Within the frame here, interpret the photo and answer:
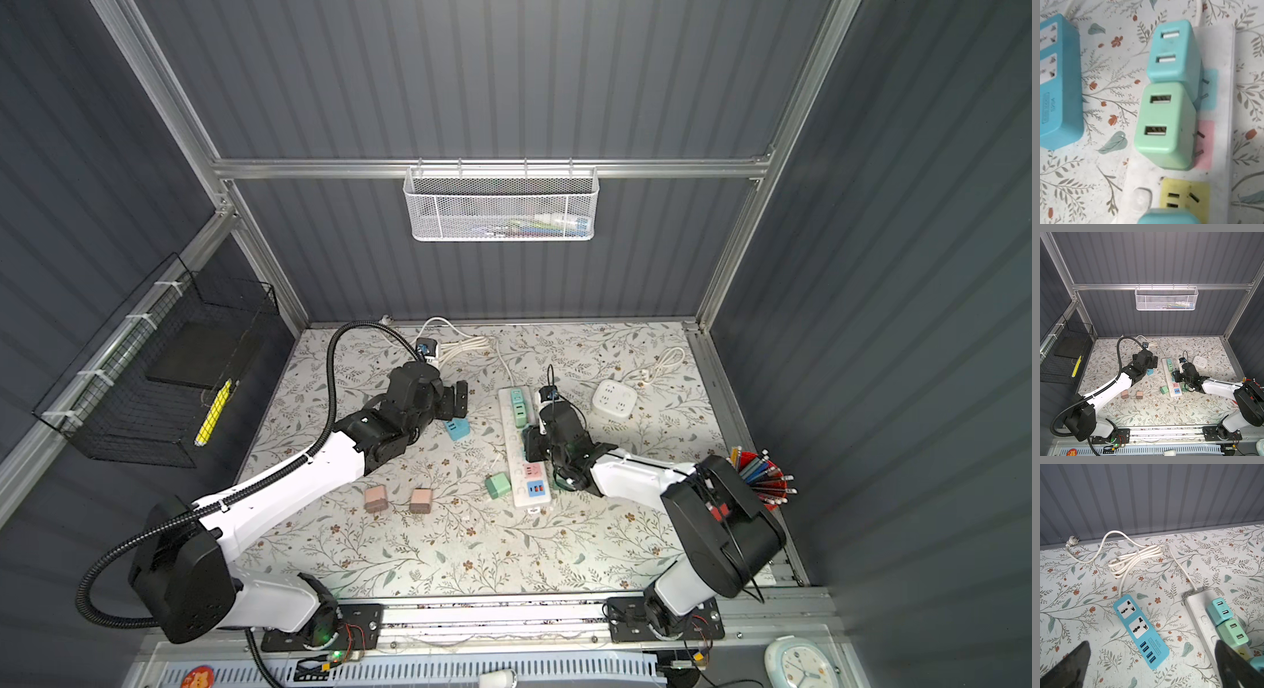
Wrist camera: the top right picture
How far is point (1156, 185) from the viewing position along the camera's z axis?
14.5cm

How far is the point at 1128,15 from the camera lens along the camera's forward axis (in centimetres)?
27.8

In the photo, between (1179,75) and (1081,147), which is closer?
(1179,75)

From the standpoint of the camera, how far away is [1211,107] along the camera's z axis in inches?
5.96

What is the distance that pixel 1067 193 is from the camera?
20.9 centimetres

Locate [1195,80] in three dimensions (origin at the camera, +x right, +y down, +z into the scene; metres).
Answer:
(0.030, -0.019, 0.138)

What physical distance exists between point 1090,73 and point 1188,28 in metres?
0.167

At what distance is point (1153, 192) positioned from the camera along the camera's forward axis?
144 millimetres

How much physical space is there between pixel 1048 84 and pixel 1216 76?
7.01 inches

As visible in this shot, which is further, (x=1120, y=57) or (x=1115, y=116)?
(x=1120, y=57)

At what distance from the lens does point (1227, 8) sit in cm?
22.1

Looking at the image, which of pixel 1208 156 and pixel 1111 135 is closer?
pixel 1208 156

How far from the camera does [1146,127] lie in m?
0.114

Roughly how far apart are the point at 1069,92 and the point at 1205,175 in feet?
0.561

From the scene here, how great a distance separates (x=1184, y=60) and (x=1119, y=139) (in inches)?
4.58

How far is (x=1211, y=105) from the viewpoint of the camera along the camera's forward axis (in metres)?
0.152

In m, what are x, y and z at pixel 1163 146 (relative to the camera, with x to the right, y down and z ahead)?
(0.006, 0.017, 0.105)

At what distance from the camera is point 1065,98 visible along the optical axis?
224 mm

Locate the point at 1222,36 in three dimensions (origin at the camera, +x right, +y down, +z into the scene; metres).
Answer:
(0.060, -0.059, 0.172)

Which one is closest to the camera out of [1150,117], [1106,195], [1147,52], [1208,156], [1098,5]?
[1150,117]

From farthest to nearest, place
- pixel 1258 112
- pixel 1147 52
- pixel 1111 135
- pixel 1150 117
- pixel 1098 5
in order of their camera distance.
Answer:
pixel 1098 5, pixel 1147 52, pixel 1111 135, pixel 1258 112, pixel 1150 117

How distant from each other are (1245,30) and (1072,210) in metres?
0.236

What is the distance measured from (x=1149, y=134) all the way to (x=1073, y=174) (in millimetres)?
138
